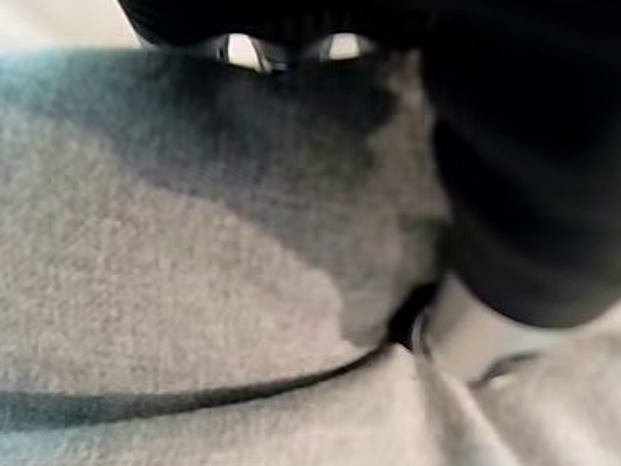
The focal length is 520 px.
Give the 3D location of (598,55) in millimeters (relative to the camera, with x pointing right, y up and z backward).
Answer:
(27, 17, -49)

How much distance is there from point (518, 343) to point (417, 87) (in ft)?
0.14

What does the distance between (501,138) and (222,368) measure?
0.154 ft

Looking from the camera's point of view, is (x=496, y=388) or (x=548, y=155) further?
(x=496, y=388)

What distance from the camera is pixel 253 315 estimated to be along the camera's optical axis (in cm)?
7.3

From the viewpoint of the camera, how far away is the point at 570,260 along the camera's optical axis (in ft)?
0.21

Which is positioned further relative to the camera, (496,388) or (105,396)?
(496,388)

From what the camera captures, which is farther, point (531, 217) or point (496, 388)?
point (496, 388)

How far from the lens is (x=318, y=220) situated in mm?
76

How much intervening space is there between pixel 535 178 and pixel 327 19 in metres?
0.04

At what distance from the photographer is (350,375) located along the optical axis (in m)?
0.08

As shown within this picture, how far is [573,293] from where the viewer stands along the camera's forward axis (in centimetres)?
7.0

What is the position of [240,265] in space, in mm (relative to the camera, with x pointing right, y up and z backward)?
(-9, -5, -72)

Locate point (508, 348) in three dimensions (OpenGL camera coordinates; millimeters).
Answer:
(32, -19, -81)

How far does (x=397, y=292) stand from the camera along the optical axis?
83 mm

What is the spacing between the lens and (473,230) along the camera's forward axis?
72 millimetres

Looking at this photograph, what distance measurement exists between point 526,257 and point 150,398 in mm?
54

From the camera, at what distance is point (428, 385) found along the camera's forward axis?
9.0 cm

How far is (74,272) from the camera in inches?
2.88

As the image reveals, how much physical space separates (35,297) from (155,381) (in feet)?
0.06

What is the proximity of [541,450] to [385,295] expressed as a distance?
0.150 feet
